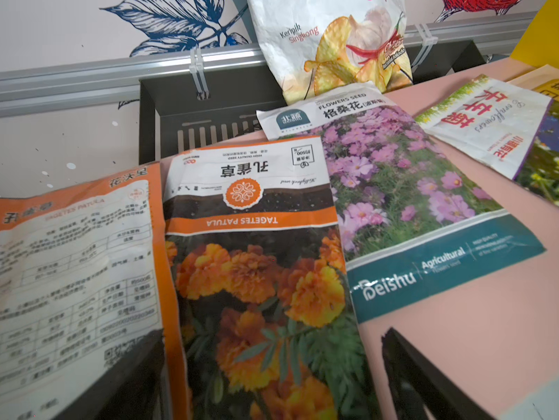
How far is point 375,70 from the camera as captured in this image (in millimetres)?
221

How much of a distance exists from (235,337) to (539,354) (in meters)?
0.128

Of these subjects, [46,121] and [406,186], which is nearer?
[406,186]

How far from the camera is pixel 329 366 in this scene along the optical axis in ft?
0.309

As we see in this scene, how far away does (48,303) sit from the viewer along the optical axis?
4.39 inches

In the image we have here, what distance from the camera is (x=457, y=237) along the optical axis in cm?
12.6

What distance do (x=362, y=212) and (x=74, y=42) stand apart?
0.366 meters

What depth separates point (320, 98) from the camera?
0.205 m

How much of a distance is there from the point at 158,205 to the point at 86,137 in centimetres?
32.0

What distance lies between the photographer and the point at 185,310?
109mm

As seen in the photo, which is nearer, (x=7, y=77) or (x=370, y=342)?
(x=370, y=342)

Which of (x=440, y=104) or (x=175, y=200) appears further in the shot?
(x=440, y=104)

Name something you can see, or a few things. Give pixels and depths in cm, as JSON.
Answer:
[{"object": "marigold seed bag", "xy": [257, 272], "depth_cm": 11.8}, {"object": "purple-flower packet", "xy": [395, 189], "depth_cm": 14.4}]

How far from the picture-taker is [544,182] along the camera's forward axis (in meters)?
0.151

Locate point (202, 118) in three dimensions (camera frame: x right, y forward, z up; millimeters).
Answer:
(-101, 301, 111)

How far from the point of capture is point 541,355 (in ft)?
0.337

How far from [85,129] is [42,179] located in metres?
0.130

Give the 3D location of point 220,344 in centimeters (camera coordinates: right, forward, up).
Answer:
(-2.5, 10.1, -5.3)
